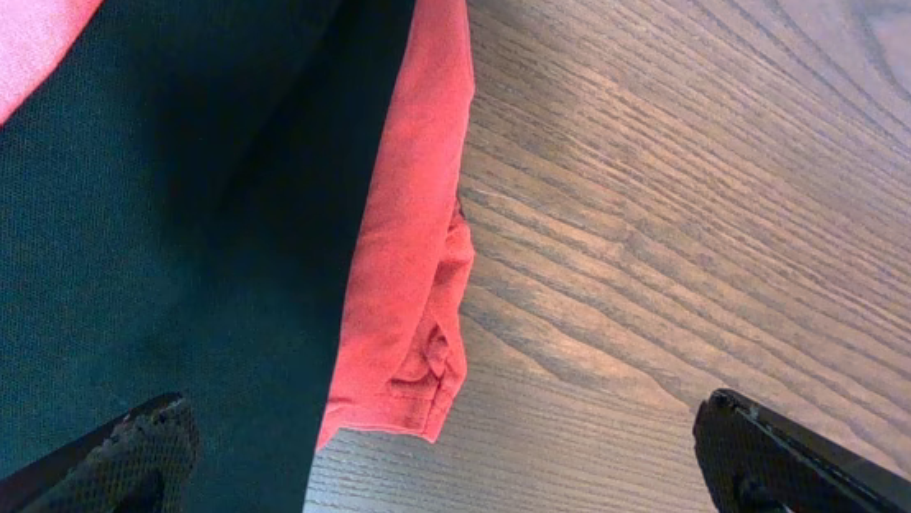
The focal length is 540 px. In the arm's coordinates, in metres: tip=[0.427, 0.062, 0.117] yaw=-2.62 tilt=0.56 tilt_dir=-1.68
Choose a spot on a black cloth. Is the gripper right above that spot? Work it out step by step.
Black cloth: pixel (165, 181)
Going straight down, the gripper lands at: (342, 319)
Gap right in the picture ≈ -0.057 m
Gap up in the picture ≈ 0.048 m
Picture right, in the arm's axes = (cos(yaw), sin(yaw)) = (cos(-2.62), sin(-2.62)) = (-0.867, -0.498)
Picture up, in the arm's axes = (-sin(yaw), cos(yaw)) = (0.498, -0.867)
Move = gap right × picture right + gap up × picture up = -0.057 × (-0.867, -0.498) + 0.048 × (0.498, -0.867) = (0.073, -0.013) m
Goal = tip + move = (0.427, 0.062) + (0.073, -0.013) = (0.500, 0.049) m
Distance to move = √(0.073² + (-0.013)²) = 0.074 m
Lined up (within 0.02 m)? 0.074 ≥ 0.02, so no
